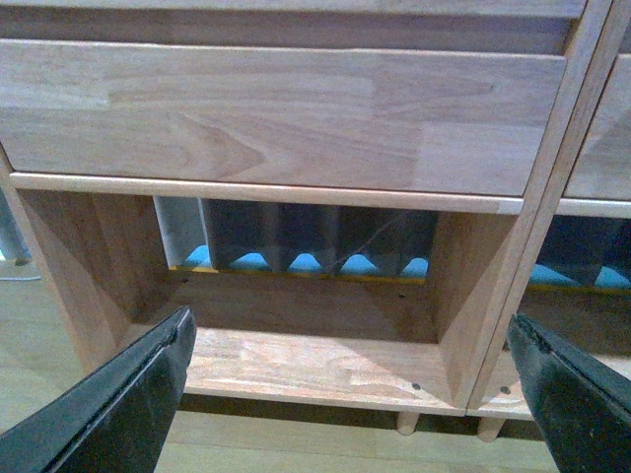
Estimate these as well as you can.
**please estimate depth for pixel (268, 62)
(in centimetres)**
34.2

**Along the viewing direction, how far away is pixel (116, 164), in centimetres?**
41.4

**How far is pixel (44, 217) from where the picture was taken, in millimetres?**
478

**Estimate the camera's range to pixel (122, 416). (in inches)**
2.8

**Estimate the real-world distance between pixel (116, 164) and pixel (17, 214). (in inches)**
6.1

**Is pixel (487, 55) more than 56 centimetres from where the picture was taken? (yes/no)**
no

